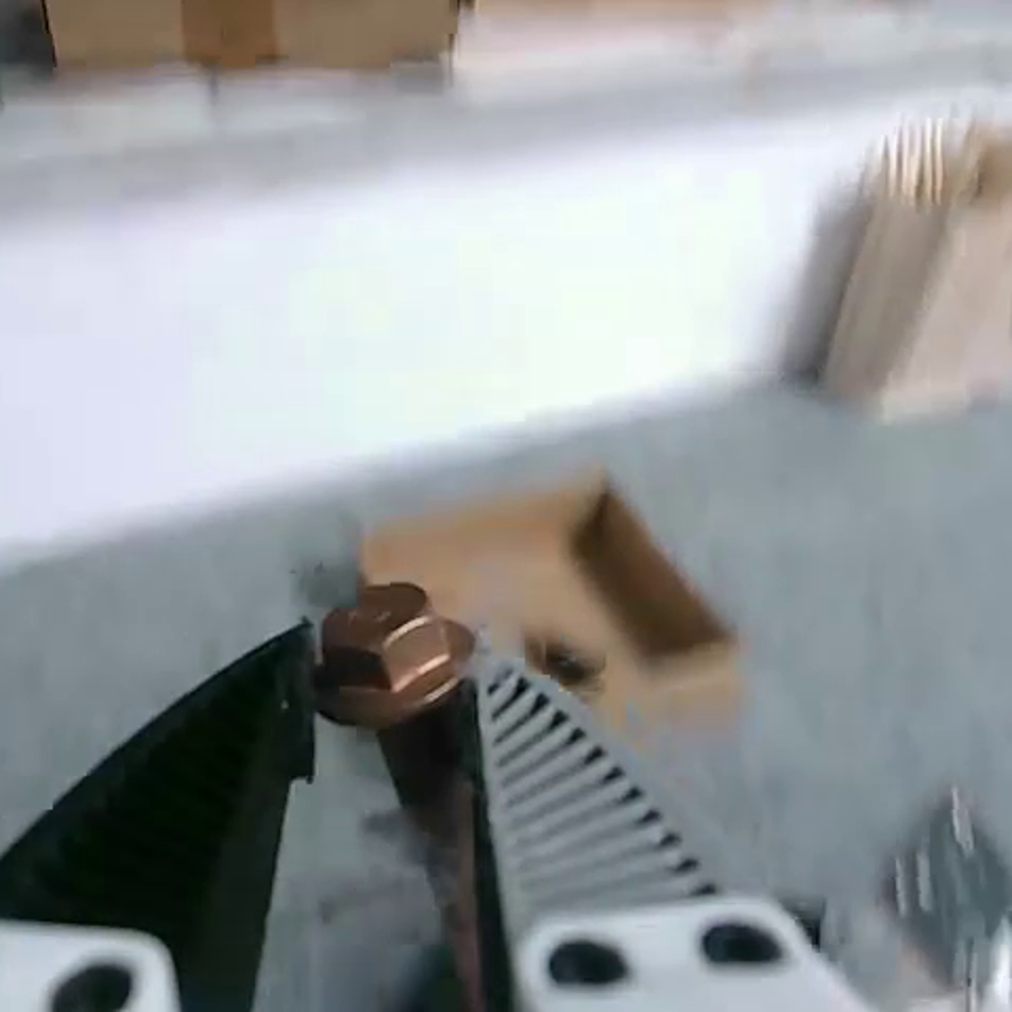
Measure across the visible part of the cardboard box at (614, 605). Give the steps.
True size ~ 16.8 cm
Edges: (453, 512), (739, 678)
Size in pixels = sqrt((739 - 453)**2 + (678 - 512)**2) = 331 px
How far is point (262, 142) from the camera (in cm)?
45.6
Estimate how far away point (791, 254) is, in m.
0.64
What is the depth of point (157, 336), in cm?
51.8
